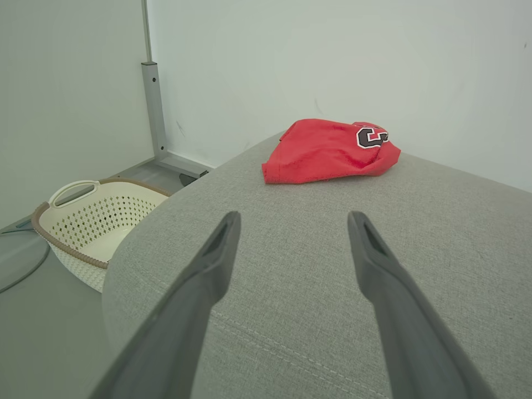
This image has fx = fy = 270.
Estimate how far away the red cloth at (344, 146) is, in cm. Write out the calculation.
True size ≈ 18.4 cm
Edge pixels: (271, 154), (390, 142)
Apparent size = √((390 - 271)² + (154 - 142)²) = 120 px
Distance from the camera = focal length · true size / apparent size = 270 · 18.4 / 120 = 41.4 cm
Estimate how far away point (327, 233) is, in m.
0.296
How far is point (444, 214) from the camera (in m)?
0.339
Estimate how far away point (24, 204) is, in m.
0.596
